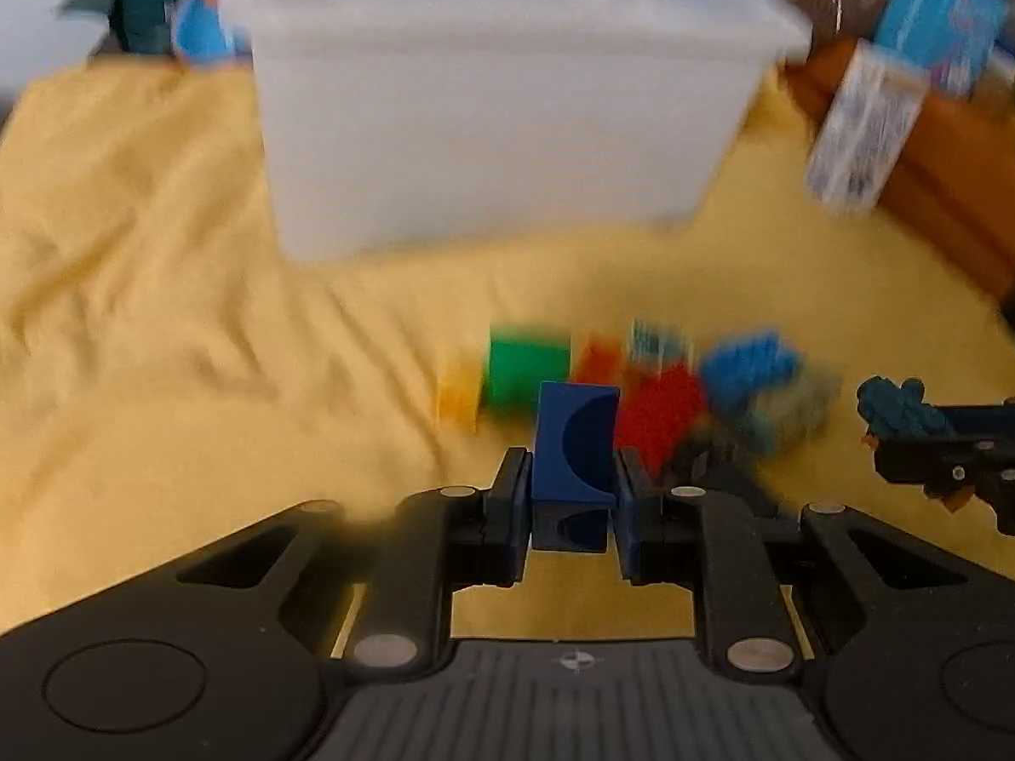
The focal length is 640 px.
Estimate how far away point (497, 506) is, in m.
0.107
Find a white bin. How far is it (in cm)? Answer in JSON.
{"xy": [460, 71], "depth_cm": 23.3}
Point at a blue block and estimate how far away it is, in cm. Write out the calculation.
Pixel: (573, 431)
Opposite edges: (533, 441), (613, 445)
Size in pixels = sqrt((613 - 533)^2 + (445 - 441)^2) = 80 px
True size: about 1.8 cm
Depth = focal length * true size / size in pixels = 640 * 1.8 / 80 = 14.4 cm
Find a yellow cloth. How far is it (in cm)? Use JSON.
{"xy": [134, 382], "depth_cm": 20.3}
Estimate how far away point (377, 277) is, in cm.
28.4
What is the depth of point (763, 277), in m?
0.349
